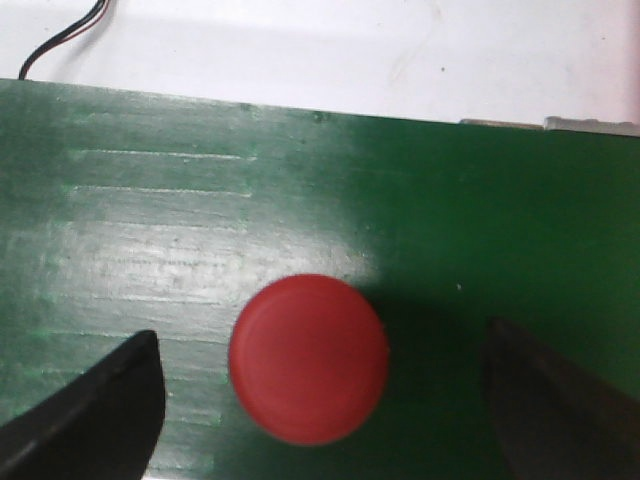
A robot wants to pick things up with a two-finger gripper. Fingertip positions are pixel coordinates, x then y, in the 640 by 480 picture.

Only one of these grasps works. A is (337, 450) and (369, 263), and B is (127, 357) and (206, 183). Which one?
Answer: A

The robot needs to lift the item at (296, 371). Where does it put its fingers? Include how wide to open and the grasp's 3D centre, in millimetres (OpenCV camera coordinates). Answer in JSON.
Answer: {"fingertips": [[222, 291], [406, 404]], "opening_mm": 61, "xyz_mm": [-1, 34, 141]}

